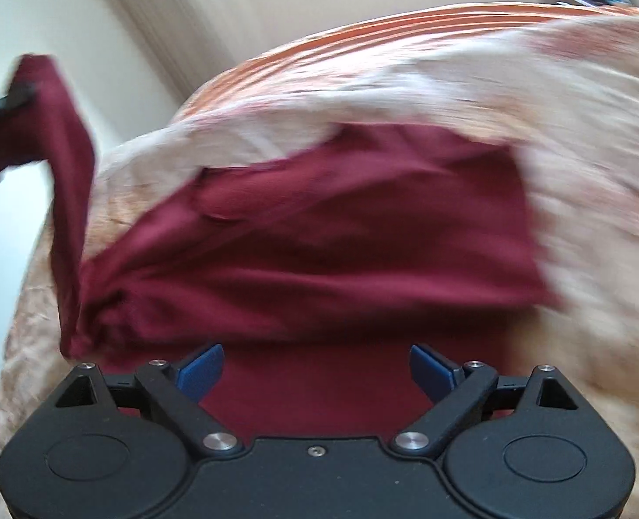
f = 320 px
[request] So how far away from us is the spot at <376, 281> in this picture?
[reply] 8.4 inches
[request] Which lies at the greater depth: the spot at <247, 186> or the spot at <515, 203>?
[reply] the spot at <247, 186>
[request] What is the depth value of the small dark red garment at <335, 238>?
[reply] 9.4 inches
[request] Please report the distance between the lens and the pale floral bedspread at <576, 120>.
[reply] 9.5 inches
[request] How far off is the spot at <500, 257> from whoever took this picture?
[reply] 7.3 inches
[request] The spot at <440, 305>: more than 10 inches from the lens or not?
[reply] no
